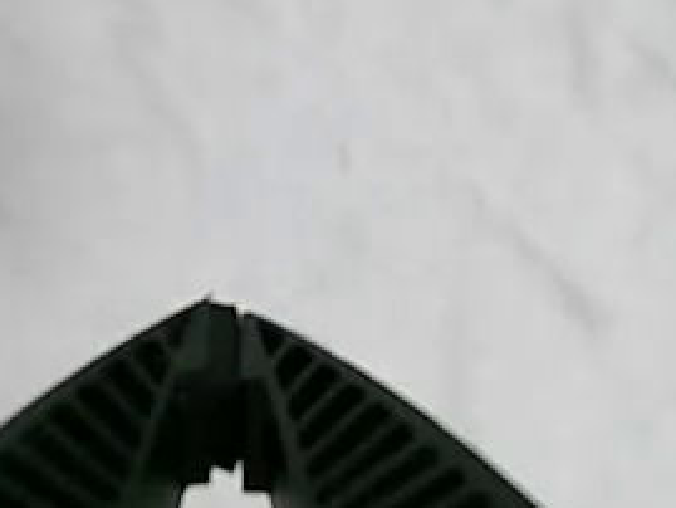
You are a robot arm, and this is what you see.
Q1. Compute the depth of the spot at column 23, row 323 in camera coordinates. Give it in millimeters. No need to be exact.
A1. Somewhere near 192 millimetres.

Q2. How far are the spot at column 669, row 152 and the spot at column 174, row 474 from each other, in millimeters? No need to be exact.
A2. They're about 105 millimetres apart.

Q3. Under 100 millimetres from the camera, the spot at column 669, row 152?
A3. Nope.

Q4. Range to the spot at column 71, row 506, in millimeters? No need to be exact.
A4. 97 millimetres.

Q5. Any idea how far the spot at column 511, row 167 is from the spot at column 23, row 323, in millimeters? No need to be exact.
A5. About 86 millimetres apart.

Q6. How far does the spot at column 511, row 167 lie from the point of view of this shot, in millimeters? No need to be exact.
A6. 184 millimetres from the camera.

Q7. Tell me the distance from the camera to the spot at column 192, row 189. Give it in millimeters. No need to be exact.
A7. Roughly 187 millimetres from the viewpoint.

